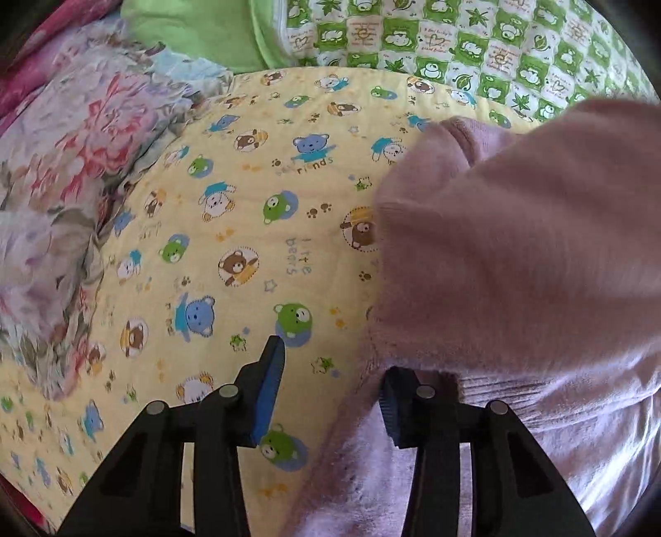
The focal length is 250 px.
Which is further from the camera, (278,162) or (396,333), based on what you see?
(278,162)

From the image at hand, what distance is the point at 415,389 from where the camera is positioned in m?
0.076

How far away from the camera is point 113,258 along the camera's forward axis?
0.586ft

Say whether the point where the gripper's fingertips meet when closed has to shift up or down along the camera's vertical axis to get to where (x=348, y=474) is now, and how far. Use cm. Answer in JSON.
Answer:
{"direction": "down", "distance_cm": 5.0}

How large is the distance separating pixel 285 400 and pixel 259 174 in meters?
0.159

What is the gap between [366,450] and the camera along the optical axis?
91mm

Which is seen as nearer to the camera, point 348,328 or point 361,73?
point 348,328

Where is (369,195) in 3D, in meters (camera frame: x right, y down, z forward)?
(0.030, -0.056, 0.166)

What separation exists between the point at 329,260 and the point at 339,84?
7.93 inches

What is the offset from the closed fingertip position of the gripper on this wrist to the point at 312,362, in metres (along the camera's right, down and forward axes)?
(-0.007, 0.013, 0.006)

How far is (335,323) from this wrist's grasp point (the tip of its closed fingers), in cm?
1.8

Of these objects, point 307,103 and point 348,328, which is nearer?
point 348,328

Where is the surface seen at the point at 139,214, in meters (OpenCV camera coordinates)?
(-0.178, -0.060, 0.193)

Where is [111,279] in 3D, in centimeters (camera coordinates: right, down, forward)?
(-19.1, 0.1, 17.0)

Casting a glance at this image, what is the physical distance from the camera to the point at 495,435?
5.1cm

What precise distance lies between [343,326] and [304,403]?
4.9 cm

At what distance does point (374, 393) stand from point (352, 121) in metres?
0.205

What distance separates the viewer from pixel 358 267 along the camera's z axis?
155 mm

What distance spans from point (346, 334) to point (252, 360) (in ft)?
0.185

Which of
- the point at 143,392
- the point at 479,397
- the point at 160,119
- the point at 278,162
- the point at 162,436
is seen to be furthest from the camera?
the point at 160,119

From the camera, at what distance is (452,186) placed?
0.434 ft

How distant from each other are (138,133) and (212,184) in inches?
5.61

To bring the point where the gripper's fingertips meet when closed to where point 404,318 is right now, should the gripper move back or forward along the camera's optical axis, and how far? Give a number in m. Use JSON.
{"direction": "back", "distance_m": 0.020}

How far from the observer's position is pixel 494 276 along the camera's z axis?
115 millimetres

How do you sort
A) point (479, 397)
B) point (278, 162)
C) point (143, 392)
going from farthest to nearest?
1. point (278, 162)
2. point (143, 392)
3. point (479, 397)

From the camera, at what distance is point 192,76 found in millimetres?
236

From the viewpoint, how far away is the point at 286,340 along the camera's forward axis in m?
0.143
